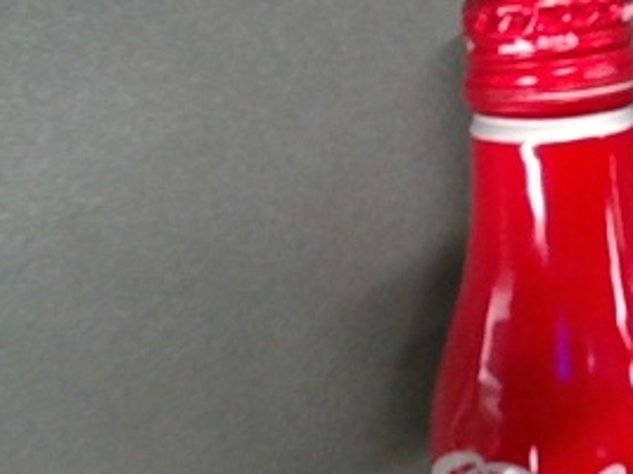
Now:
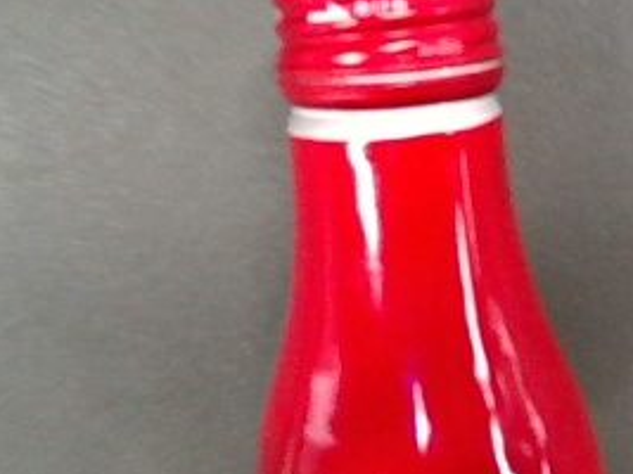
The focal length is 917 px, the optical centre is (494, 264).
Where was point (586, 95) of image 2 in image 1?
out of view
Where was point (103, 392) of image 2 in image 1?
[260, 339]
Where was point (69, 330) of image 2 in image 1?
[232, 286]
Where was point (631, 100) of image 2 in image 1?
out of view
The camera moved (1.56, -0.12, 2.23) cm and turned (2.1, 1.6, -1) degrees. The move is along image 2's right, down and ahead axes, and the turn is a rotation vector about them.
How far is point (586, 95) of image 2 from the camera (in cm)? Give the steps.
Same point in image 1: out of view, so can't triangulate
Depth by eye ≈ 14.8 cm
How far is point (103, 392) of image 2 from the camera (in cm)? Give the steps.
Same point in image 1: (260, 339)
Lens distortion: small
With the camera's turn undone = (260, 339) rotated by (-2.1, -1.6, 1) degrees = (230, 369)
Shift in x = 230 − 103 = 127 px
Pixels from centre = 230 − 494 = -264 px
Depth = (focal length × move right − pixels from centre × move ahead) / shift = (917 × 1.56 − (-264) × 2.23) / 127 = (1430.52 − (-588.72)) / 127 = 2019.24 / 127 = 15.9 cm
